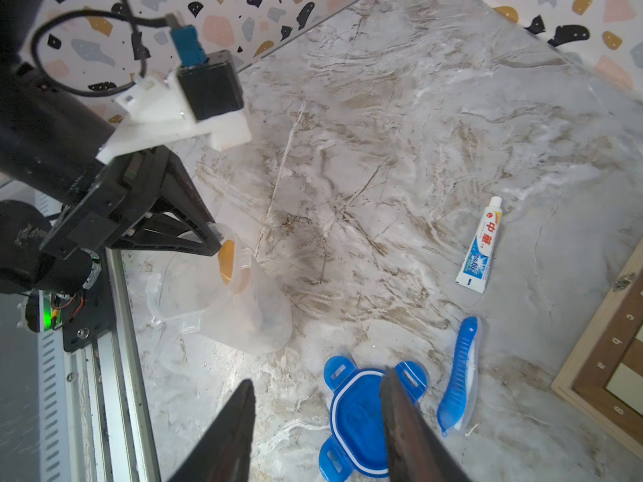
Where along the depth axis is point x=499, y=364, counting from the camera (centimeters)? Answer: I'd say 27.3 cm.
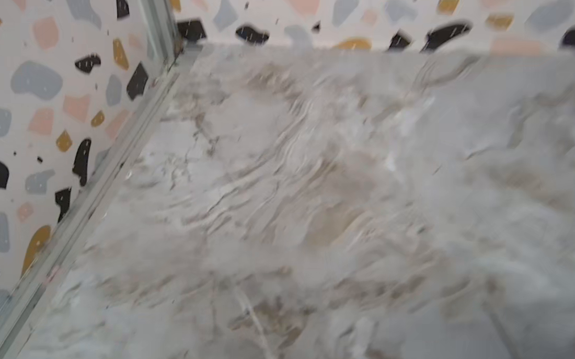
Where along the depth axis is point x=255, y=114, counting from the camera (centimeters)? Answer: I'd say 41.4 cm.
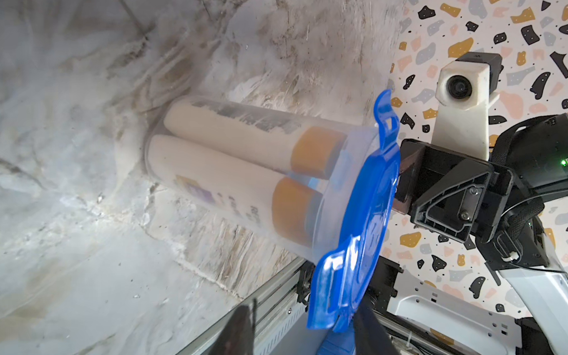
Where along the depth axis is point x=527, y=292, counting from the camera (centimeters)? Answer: I'd say 31.3 cm.
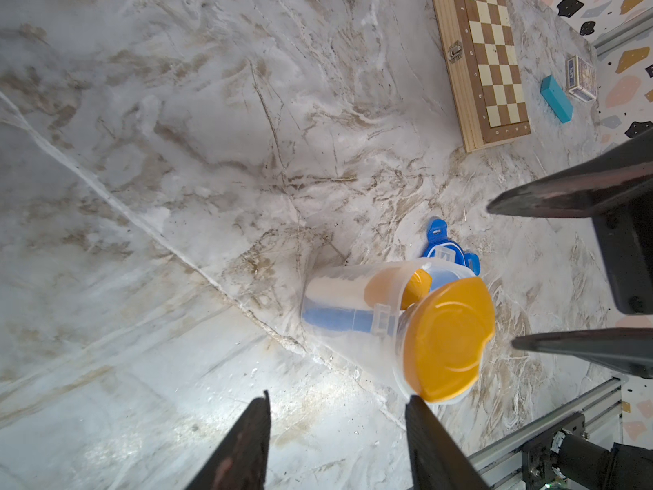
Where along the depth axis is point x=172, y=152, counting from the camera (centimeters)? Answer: I'd say 22.3 cm.
